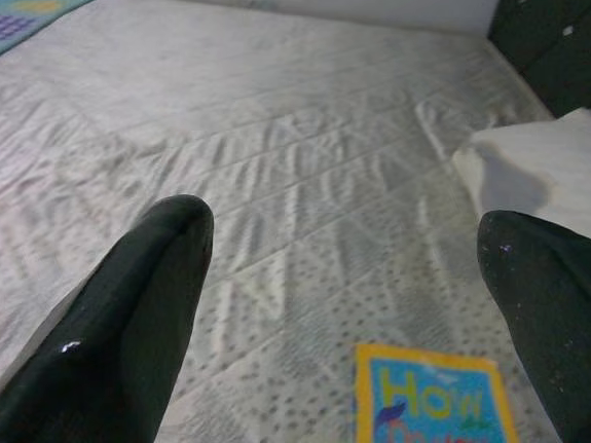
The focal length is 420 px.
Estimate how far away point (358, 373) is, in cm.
43.1
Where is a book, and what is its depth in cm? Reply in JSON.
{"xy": [416, 396], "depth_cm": 42.2}
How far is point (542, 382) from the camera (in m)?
0.076
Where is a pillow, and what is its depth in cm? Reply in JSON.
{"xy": [571, 171], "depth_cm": 52.2}
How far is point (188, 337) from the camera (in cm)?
9.1
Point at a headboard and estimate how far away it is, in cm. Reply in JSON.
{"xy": [569, 22], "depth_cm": 91.5}
